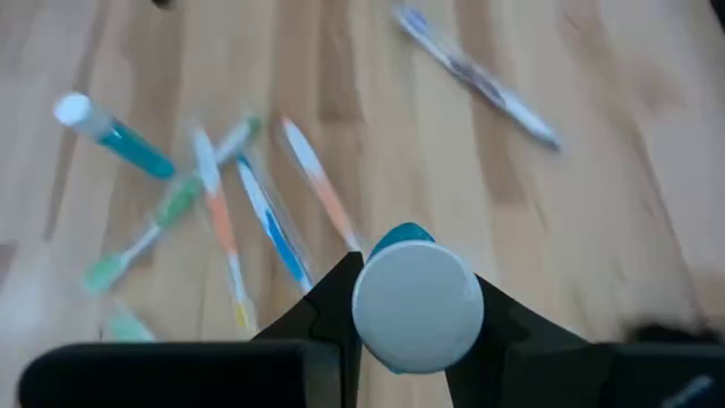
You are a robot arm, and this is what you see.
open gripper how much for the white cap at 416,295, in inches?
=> Maybe 0.9 in.
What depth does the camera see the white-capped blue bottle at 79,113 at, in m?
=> It's 0.230 m away.
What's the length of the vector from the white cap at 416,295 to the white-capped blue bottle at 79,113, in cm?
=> My estimate is 25.9 cm.
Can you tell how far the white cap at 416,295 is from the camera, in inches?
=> Estimated at 2.6 in.
